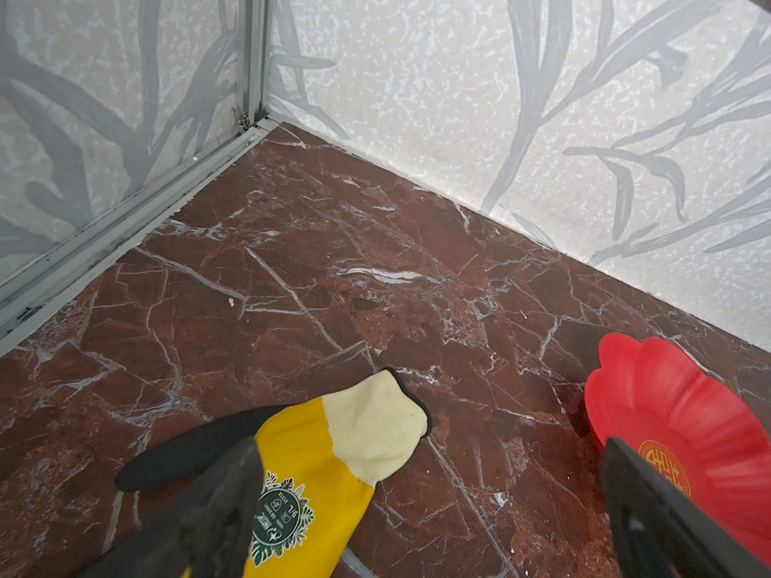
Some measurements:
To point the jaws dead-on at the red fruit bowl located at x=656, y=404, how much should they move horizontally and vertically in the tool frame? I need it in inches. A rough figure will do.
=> 11 in right, 10 in down
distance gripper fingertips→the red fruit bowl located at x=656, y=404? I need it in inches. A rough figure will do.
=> 18 in
